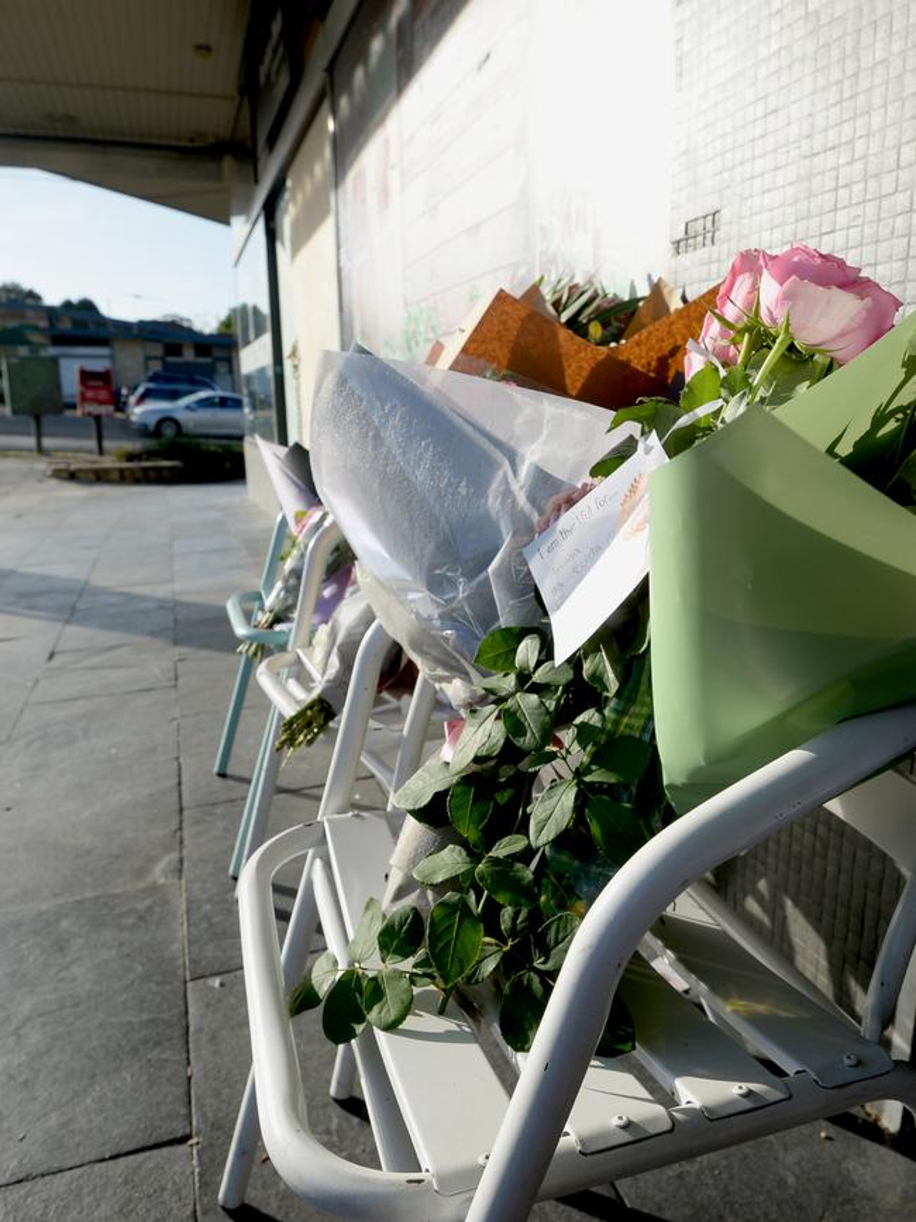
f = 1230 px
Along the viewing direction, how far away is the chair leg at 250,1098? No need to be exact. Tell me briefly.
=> Approximately 1329 mm.
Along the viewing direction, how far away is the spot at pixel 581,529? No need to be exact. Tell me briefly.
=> Approximately 935 mm.
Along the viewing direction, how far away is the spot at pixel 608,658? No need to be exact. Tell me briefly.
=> Approximately 956 mm.
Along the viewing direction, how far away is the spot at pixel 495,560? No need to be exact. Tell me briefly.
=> Approximately 1027 mm.
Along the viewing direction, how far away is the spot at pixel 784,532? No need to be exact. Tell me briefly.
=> Approximately 771 mm.
